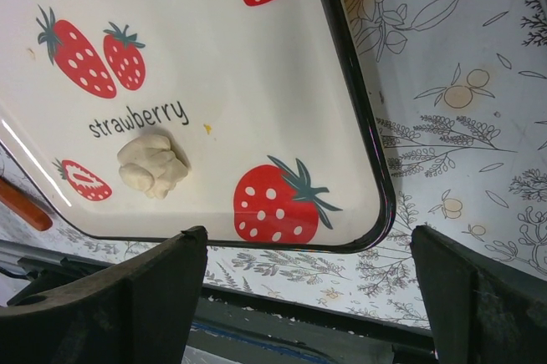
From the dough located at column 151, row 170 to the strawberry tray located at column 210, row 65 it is 84 millimeters.
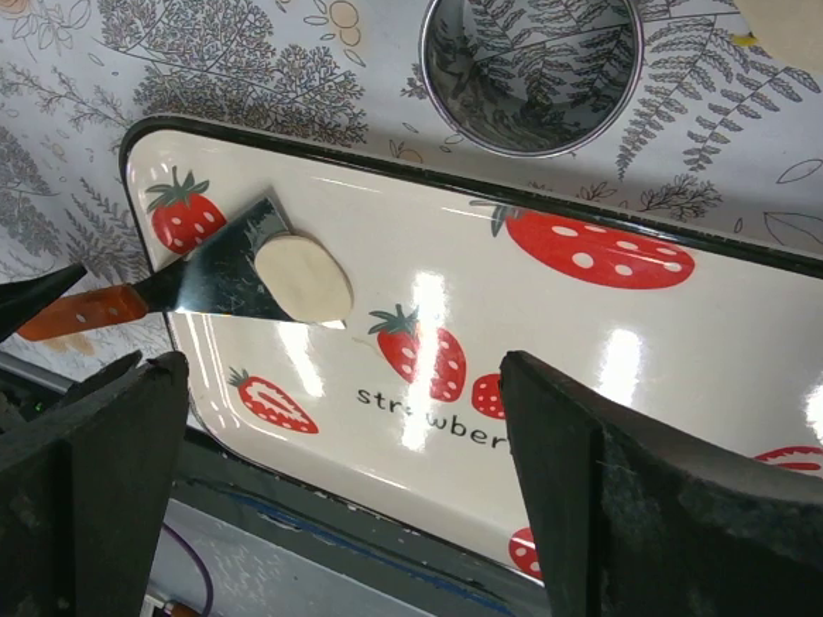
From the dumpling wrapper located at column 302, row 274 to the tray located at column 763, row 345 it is 198 millimeters.
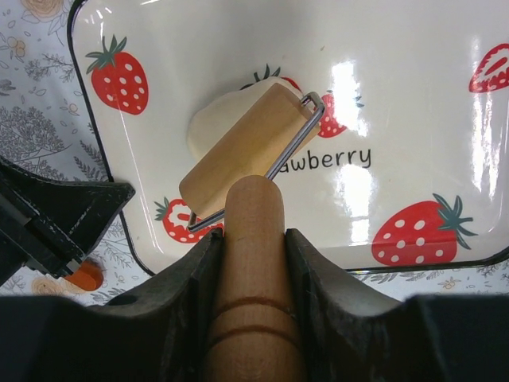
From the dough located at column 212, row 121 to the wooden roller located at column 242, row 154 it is 93 millimeters.
